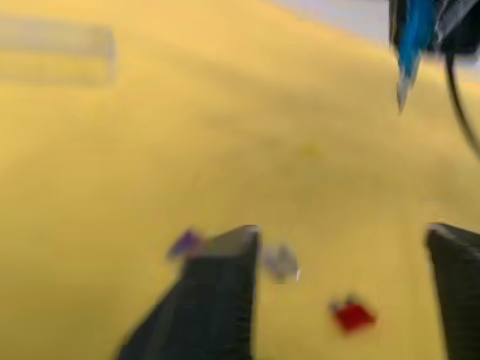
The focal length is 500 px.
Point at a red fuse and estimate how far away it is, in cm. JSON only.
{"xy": [351, 316], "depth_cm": 23.8}
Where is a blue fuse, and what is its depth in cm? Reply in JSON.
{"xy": [421, 8], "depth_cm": 9.9}
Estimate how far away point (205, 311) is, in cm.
6.6
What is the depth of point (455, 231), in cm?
9.4
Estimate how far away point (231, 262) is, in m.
0.077
